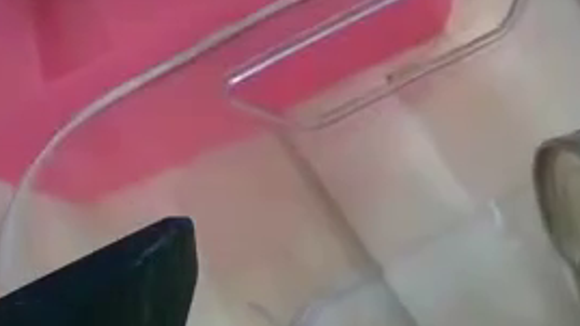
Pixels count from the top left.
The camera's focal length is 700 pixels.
Looking at this photo, what's the depth of the point at 1,14?
1. 0.309 m
2. 0.162 m
3. 0.588 m
1
Please compare the point at 561,264 and the point at 311,188 and say which is nearer to the camera.
1. the point at 561,264
2. the point at 311,188
1
What depth would a depth sensor at the camera report for the point at 335,156?
1. 0.072 m
2. 0.133 m
3. 0.245 m
4. 0.039 m
3
Need depth of the point at 529,87 from the camera.
1. 0.402 m
2. 0.129 m
3. 0.073 m
4. 0.228 m
4
Estimate depth: the point at 309,42.
1. 0.342 m
2. 0.151 m
3. 0.514 m
4. 0.227 m
4
